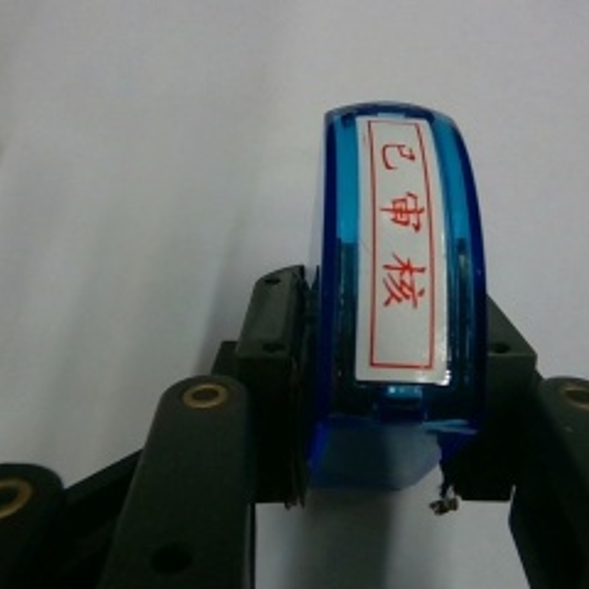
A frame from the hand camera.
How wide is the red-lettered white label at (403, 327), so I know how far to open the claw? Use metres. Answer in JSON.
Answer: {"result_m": 0.011}
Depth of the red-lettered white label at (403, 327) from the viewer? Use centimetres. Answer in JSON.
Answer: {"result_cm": 7.0}
